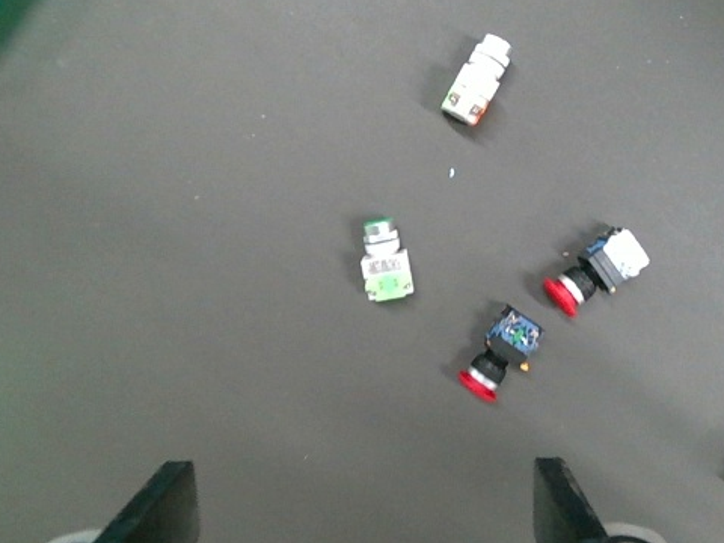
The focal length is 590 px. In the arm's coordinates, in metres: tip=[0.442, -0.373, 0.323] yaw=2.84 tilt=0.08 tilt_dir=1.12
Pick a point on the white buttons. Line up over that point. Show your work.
White buttons: at (386, 261)
Where the gripper would land: (395, 293)
Offset right in the image ≈ -0.007 m
Offset up in the image ≈ 0.026 m
Image right, in the arm's axes = (cos(yaw), sin(yaw)) = (cos(2.84), sin(2.84)) = (-0.955, 0.297)
Image up, in the arm's axes = (-sin(yaw), cos(yaw)) = (-0.297, -0.955)
Move = offset right · image right + offset up · image up = -0.007 · (-0.955, 0.297) + 0.026 · (-0.297, -0.955) = (-0.001, -0.027) m
New position = tip + move = (0.442, -0.373) + (-0.001, -0.027) = (0.441, -0.400) m
Length of the move = √((-0.001)² + (-0.027)²) = 0.027 m
Already lined up (within 0.02 m)? 0.027 ≥ 0.02, so no
